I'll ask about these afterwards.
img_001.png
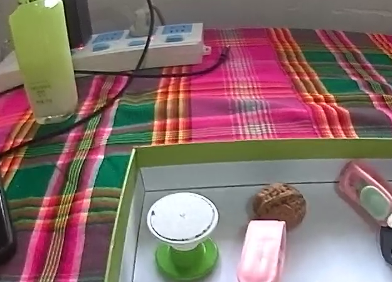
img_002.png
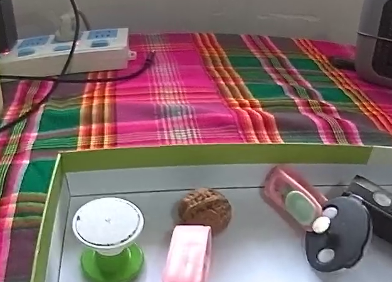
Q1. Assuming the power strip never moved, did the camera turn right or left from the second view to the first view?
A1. left

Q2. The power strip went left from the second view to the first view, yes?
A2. no

